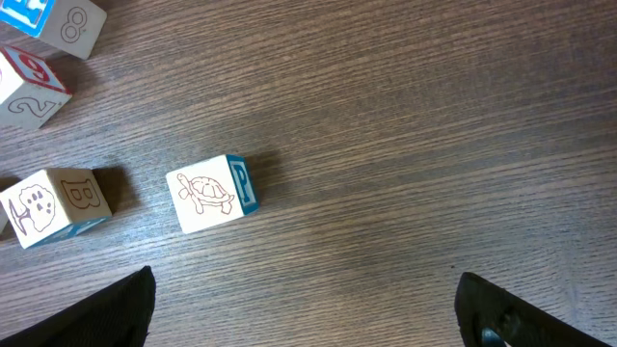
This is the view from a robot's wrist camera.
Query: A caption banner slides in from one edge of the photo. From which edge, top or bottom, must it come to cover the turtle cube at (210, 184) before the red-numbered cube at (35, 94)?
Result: bottom
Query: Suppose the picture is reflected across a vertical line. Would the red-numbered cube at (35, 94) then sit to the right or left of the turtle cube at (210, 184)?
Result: right
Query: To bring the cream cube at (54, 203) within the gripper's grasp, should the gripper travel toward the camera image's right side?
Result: no
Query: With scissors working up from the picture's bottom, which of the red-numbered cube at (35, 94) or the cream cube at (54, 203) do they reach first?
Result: the cream cube
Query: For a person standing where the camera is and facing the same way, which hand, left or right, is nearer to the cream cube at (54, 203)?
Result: left
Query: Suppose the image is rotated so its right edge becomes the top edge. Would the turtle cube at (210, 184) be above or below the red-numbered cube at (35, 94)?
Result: above
